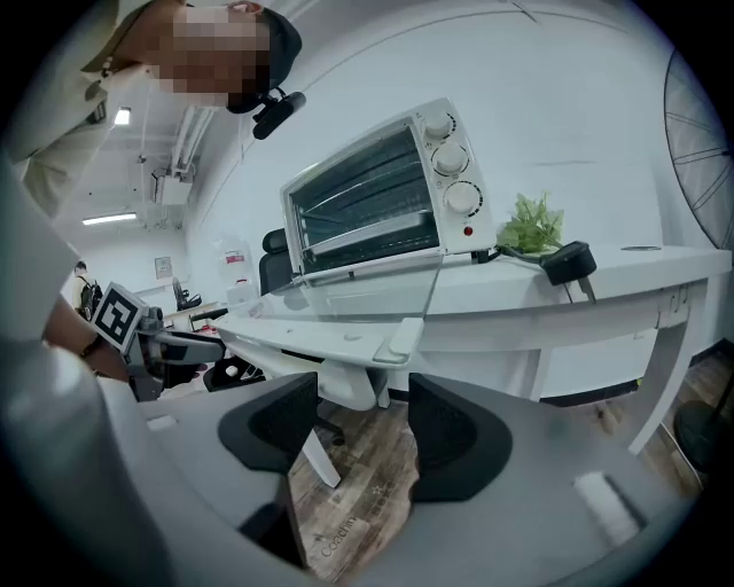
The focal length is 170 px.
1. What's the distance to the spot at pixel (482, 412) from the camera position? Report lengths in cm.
5.5 centimetres
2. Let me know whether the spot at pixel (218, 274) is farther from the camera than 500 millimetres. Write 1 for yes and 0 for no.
1
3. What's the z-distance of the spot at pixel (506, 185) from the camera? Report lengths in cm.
47.0 centimetres
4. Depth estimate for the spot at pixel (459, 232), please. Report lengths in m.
0.214 metres
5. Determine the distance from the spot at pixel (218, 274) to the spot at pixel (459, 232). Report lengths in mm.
1772 millimetres
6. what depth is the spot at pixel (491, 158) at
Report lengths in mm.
470 millimetres
